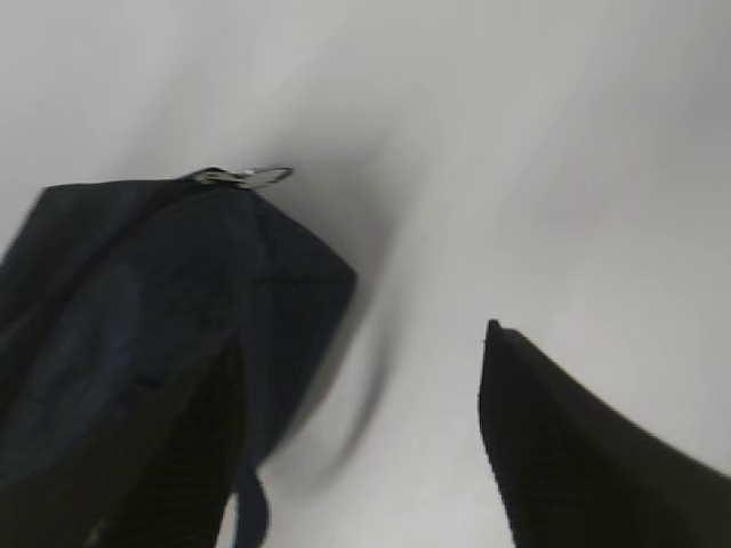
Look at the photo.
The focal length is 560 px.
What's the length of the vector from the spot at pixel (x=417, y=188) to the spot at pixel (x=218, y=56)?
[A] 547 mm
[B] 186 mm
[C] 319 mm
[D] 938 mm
B
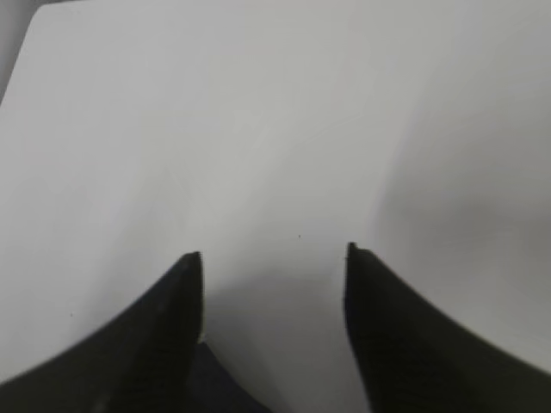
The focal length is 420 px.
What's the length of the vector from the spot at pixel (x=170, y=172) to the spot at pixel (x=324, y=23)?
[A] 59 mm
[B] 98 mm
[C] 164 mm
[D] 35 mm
C
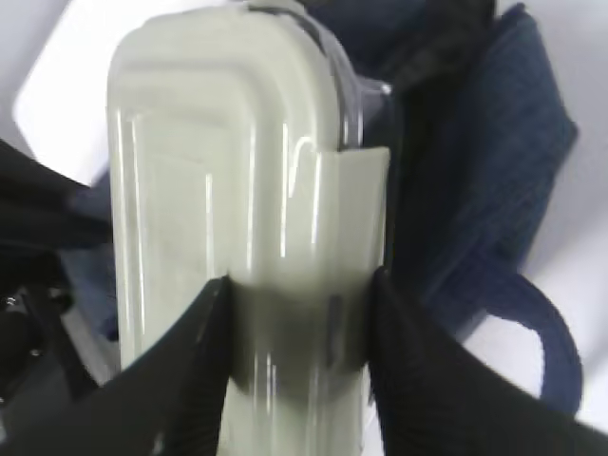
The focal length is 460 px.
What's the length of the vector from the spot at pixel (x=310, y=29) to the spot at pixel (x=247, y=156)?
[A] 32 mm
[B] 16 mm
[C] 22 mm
A
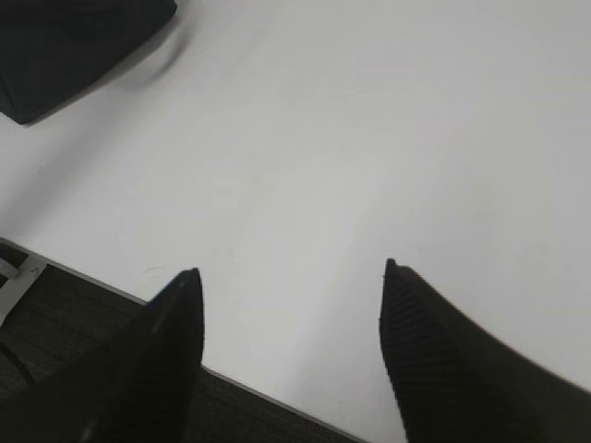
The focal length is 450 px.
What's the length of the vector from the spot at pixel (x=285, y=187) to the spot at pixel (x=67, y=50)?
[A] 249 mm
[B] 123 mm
A
